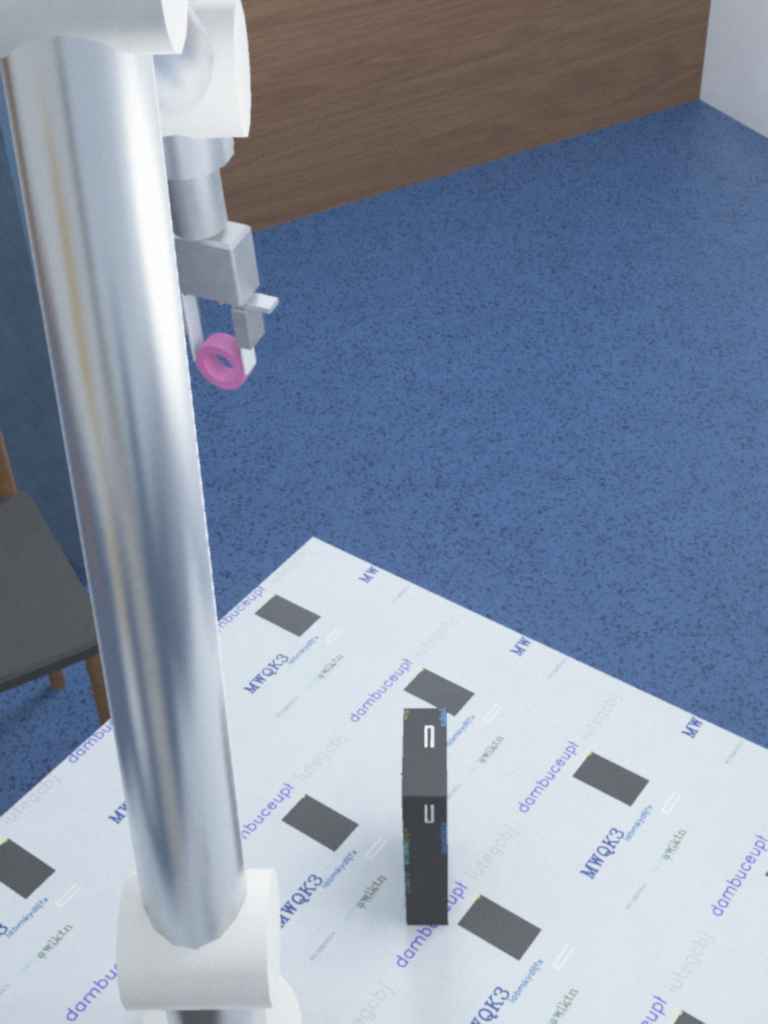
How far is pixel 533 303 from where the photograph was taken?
140.59 inches

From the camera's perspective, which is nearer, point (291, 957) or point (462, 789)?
point (291, 957)

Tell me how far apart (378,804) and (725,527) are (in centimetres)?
172.2

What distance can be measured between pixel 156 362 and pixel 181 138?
1.133 feet

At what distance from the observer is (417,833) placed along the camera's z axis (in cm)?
117.0

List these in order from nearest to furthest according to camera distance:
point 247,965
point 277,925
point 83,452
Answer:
point 83,452 < point 247,965 < point 277,925

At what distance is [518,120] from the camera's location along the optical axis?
13.514ft

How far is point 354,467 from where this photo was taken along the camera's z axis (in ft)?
10.169

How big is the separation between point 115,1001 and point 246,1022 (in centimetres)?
16.3

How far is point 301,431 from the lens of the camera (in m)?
3.203

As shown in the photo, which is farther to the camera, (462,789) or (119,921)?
(462,789)

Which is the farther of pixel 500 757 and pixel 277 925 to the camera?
pixel 500 757

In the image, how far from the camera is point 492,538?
2910 millimetres

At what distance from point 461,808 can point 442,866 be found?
0.509ft

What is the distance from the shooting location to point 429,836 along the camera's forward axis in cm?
117.2

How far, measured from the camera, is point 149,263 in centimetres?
76.6

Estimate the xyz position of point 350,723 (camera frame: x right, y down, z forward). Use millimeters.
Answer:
(-33, 211, 1435)

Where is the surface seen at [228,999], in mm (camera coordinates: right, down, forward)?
(-112, 351, 1035)

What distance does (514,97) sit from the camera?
13.339ft

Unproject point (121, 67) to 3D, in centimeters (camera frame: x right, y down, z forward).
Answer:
(-13.0, -22.0, 71.1)

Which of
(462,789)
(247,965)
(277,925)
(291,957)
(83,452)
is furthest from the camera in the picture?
(462,789)

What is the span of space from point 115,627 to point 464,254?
118.01 inches

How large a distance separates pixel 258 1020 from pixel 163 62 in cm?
71.6
